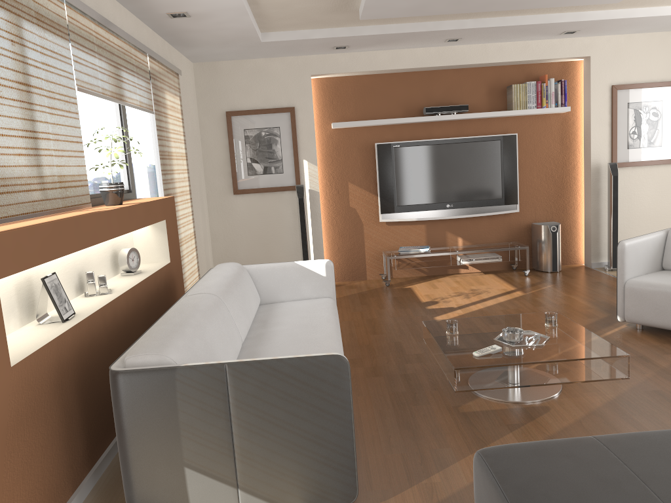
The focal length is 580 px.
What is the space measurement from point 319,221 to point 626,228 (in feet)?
11.3

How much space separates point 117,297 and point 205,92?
3.58m

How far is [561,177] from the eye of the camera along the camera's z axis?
6.65 metres

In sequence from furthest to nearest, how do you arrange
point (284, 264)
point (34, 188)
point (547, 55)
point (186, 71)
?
point (547, 55)
point (186, 71)
point (284, 264)
point (34, 188)

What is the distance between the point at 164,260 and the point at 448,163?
139 inches

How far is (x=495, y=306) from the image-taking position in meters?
5.22

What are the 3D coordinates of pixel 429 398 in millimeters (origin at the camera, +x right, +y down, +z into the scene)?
(537, 841, 3320)

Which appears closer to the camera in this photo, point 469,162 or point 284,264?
point 284,264

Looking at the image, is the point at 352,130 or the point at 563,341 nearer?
the point at 563,341

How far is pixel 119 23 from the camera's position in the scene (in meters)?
3.82

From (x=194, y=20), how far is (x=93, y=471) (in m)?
3.28

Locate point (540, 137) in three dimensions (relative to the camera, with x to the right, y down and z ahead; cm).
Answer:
(233, -129, 658)

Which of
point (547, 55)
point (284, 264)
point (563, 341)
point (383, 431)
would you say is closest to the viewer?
point (383, 431)

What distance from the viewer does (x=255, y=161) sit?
247 inches

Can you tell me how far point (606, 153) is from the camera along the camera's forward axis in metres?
6.38

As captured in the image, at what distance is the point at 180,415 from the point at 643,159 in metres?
6.02

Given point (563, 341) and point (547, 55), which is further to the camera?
point (547, 55)

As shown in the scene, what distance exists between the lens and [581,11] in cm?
536

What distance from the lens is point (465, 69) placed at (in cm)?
644

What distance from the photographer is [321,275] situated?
4.33 meters

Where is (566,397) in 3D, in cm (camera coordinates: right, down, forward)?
(127, 81, 320)

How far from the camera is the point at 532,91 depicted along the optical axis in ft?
20.8

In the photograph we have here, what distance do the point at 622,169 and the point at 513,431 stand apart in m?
4.60
